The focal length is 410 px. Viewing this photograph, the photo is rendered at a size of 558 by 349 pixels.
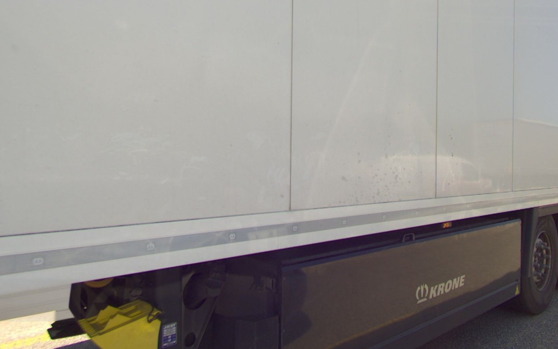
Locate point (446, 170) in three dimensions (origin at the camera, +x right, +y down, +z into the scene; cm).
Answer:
(111, -3, 261)

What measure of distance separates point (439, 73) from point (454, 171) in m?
0.64

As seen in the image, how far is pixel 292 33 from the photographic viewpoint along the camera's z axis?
4.79ft

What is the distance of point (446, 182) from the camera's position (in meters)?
2.59

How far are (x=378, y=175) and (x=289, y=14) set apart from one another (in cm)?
108

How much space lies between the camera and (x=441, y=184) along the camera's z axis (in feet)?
8.42

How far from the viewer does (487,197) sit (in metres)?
2.85

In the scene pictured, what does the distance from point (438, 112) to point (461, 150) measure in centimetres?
35

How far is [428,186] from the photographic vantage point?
2.48 meters

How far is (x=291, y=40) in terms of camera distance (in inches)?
58.3

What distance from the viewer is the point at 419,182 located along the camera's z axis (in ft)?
7.92

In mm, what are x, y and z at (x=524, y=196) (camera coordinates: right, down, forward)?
(2132, 184, 3411)

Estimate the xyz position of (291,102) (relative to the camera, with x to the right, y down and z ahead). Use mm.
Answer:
(53, -274, 1593)

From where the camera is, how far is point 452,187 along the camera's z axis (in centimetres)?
268

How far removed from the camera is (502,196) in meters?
3.01
